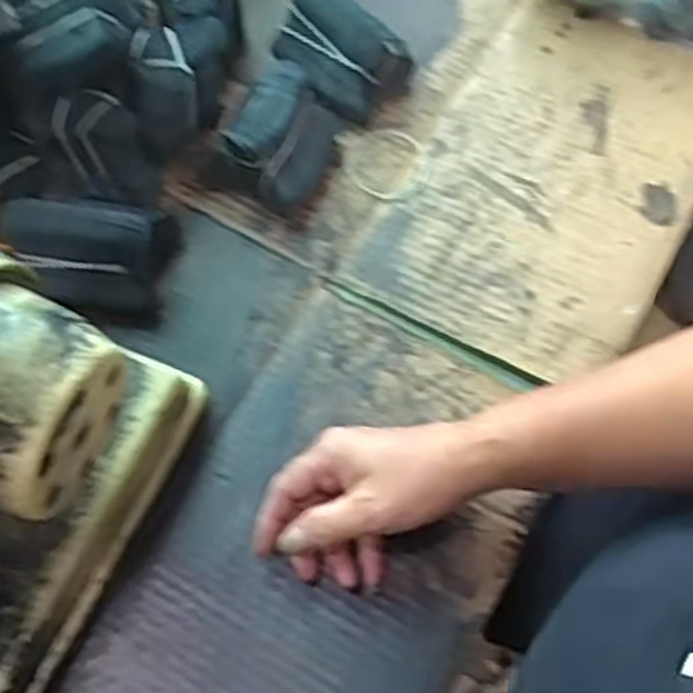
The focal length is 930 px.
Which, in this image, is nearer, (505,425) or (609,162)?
(505,425)

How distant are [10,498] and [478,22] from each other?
530 mm

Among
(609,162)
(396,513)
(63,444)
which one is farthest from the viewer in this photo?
(609,162)

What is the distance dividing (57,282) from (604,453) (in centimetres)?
35.7

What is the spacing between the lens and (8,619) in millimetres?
489

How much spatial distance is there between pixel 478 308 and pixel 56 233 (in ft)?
0.928

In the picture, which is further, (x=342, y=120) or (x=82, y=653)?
(x=342, y=120)

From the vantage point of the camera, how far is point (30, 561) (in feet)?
1.645

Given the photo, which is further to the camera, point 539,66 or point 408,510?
point 539,66

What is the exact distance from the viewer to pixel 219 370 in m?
0.618

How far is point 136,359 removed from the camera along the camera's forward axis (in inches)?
21.77

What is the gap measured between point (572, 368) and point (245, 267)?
22.9cm

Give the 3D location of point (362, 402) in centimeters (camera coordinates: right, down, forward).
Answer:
(1.0, 3.6, 60.7)

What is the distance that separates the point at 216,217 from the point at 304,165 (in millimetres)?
75

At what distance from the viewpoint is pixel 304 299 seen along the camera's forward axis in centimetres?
63.6

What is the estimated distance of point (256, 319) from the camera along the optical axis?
2.073 feet

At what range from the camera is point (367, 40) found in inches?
26.45

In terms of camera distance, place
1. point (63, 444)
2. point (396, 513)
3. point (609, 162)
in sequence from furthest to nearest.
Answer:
point (609, 162), point (396, 513), point (63, 444)

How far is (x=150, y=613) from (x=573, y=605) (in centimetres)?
24.2

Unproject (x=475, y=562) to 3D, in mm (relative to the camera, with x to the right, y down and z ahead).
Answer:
(77, 130, 571)

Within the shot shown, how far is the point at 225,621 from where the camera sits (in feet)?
1.811

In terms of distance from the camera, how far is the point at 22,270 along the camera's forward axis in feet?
1.484

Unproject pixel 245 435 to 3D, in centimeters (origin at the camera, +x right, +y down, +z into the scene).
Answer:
(-6.5, 5.7, 59.7)
